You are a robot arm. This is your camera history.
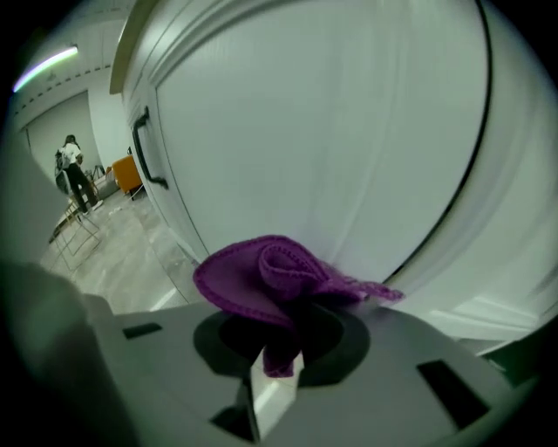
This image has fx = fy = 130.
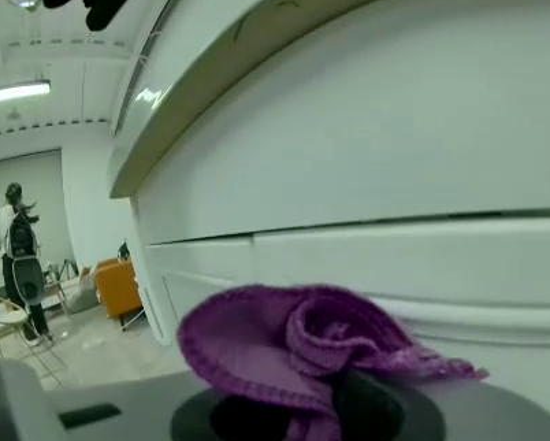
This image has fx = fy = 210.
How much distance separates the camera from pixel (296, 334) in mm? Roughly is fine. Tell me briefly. Looks like 77 mm.
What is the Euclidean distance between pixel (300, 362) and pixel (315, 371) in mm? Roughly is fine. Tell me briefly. Close to 8 mm.
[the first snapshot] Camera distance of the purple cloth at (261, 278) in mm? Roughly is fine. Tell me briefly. Somewhere near 83 mm.
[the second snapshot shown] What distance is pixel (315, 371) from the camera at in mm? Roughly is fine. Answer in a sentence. I'd say 73 mm.
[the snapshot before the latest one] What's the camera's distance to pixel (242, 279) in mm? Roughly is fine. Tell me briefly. Maybe 76 mm.
